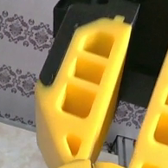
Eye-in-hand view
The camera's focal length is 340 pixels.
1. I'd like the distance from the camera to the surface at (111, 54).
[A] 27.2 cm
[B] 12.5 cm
B
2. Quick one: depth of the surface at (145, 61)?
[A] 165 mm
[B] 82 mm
A
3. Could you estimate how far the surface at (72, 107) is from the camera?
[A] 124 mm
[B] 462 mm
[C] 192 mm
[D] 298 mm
A
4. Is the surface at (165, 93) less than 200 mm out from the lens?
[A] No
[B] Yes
B
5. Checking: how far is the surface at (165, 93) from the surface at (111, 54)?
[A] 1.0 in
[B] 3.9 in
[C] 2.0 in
A
